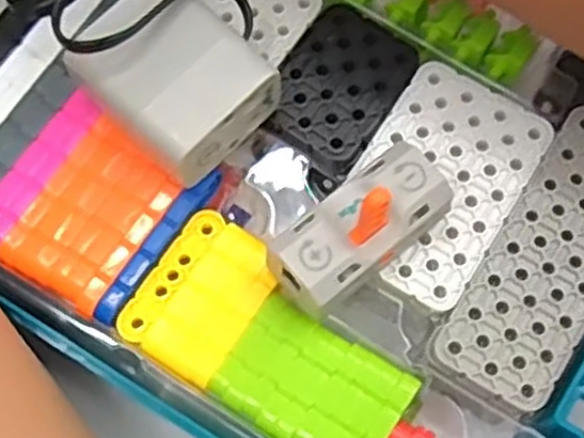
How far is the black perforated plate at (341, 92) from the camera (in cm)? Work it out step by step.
Edge pixels: (381, 24), (296, 147)
True size ≈ 5.0 cm
Apparent size = √((381 - 296)² + (147 - 24)²) = 150 px
Focal length ≈ 810 px
Depth = focal length × true size / apparent size = 810 × 5.0 / 150 = 27.0 cm
